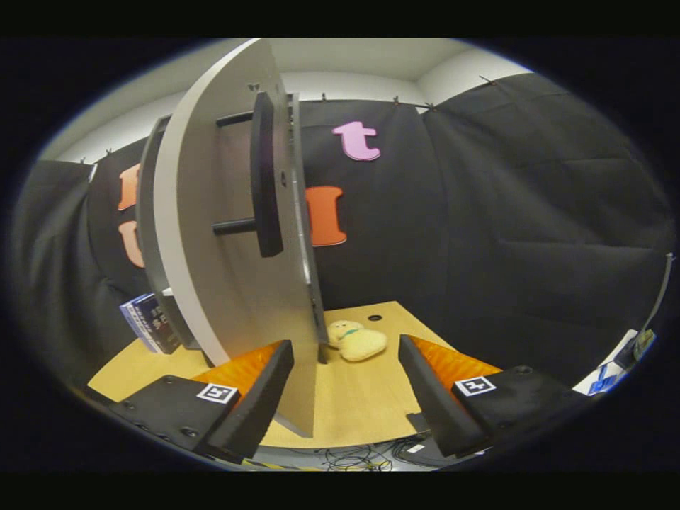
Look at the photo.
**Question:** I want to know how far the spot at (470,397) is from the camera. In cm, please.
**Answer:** Approximately 6.0 centimetres.

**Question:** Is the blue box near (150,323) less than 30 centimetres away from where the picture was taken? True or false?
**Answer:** False.

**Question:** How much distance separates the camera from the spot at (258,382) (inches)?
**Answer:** About 3.4 inches.

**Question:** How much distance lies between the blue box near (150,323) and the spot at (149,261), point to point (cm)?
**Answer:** Just about 31.6 centimetres.

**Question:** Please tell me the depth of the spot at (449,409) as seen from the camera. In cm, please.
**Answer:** 5.9 centimetres from the camera.

